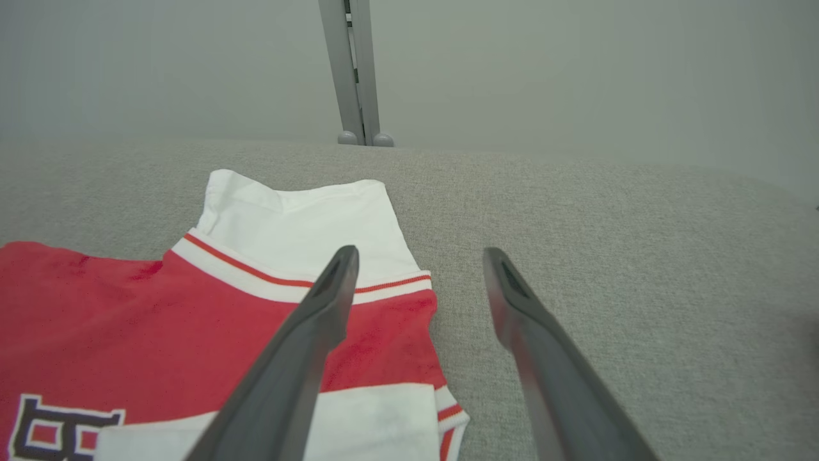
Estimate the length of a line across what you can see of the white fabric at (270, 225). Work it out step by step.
True size ≈ 13.3 cm
Edge pixels: (199, 220), (402, 235)
Size in pixels = √((402 - 199)² + (235 - 220)²) = 204 px
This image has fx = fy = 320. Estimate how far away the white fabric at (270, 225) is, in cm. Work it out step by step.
Depth = focal length × true size / size in pixels = 320 × 13.3 / 204 = 20.9 cm
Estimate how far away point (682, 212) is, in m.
0.245
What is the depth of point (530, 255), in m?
0.207
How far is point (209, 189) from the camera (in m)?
0.214
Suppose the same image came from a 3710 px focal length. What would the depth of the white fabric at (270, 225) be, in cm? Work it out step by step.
Depth = focal length × true size / size in pixels = 3710 × 13.3 / 204 = 241.9 cm
